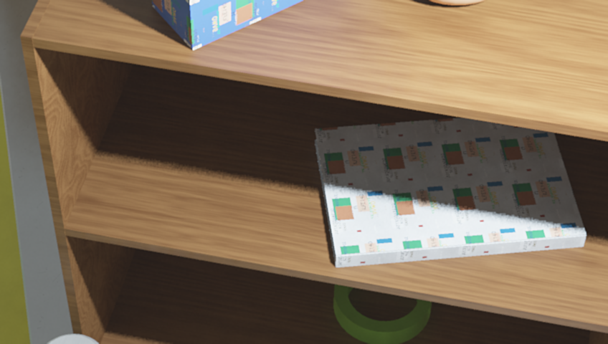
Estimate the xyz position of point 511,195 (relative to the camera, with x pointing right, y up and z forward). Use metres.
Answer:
(0.189, -0.021, 1.326)

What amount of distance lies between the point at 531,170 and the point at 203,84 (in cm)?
33.3

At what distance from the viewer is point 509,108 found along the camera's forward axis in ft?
3.59

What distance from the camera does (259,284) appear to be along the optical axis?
1569 mm

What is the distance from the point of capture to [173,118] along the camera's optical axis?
4.614 ft

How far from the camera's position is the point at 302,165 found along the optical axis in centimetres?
136.8

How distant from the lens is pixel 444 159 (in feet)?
4.44

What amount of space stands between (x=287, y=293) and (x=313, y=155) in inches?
9.30

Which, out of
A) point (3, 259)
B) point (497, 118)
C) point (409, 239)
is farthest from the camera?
point (3, 259)

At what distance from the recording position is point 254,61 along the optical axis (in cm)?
112.5

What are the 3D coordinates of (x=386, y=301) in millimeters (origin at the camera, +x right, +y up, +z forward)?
(88, -138, 1557)

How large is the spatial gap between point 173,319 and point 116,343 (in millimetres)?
65

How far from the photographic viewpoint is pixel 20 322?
251.2cm

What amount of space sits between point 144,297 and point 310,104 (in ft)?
0.98

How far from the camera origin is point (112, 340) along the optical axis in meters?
1.52

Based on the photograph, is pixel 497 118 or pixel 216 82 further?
pixel 216 82

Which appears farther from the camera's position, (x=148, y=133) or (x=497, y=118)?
(x=148, y=133)
